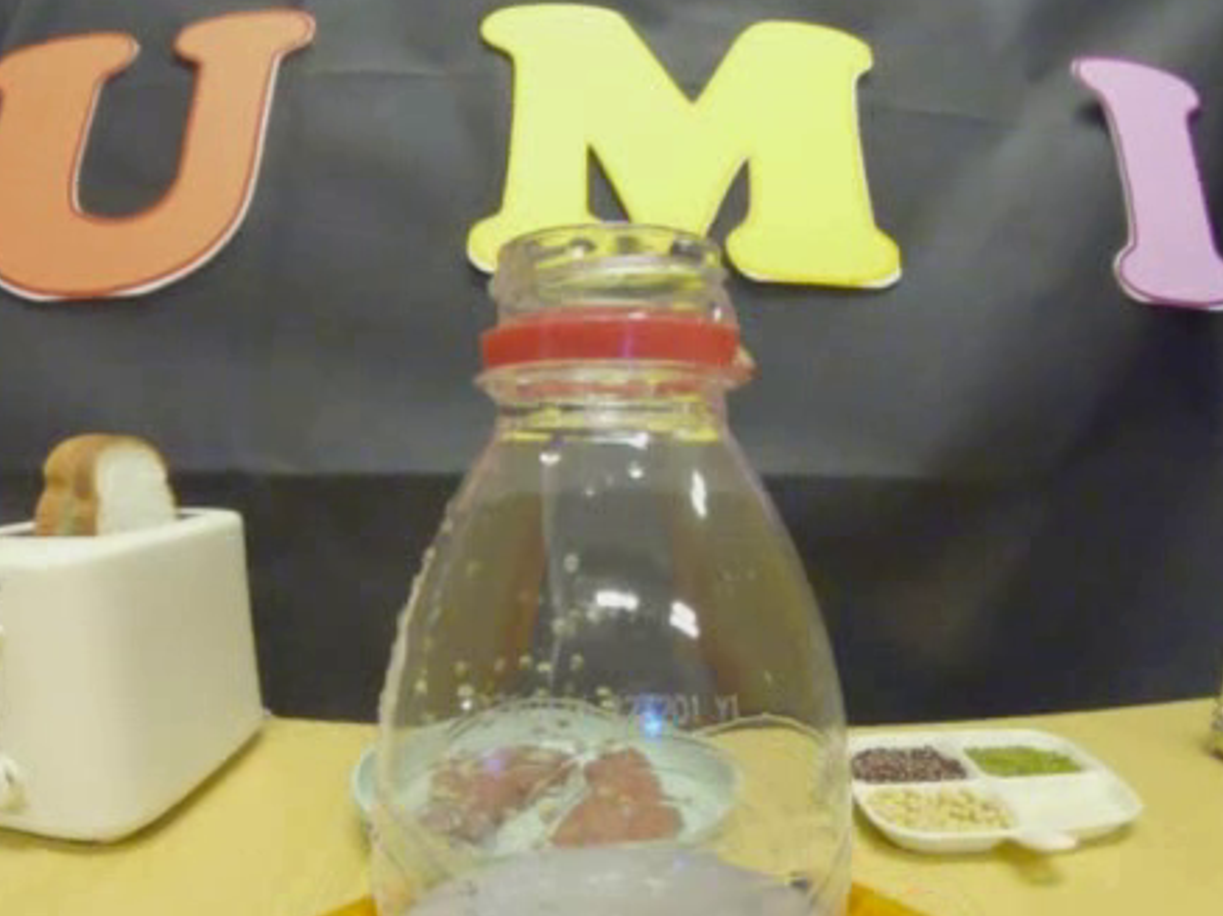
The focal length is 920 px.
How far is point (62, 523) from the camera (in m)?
0.420
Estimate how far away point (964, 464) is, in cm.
68.0
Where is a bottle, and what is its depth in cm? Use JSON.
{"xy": [615, 830], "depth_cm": 8.7}
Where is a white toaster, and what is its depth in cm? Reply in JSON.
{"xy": [82, 629], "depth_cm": 35.6}
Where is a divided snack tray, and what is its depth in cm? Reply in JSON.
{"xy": [1023, 788], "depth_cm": 44.1}
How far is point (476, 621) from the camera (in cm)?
9.3
